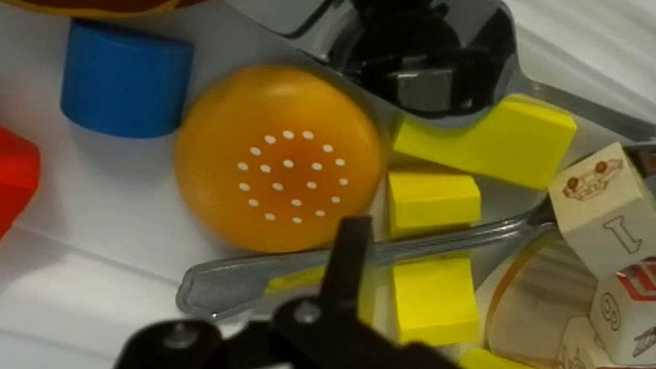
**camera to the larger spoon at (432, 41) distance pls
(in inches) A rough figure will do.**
Its depth is about 9 inches.

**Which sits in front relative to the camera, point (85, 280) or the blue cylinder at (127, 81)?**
the blue cylinder at (127, 81)

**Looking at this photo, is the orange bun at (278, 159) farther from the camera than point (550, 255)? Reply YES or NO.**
NO

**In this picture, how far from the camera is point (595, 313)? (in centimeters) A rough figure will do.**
Somewhere near 28 centimeters.

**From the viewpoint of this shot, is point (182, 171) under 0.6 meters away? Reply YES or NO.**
YES

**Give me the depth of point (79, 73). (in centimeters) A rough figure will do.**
Point (79, 73) sits about 23 centimeters away.

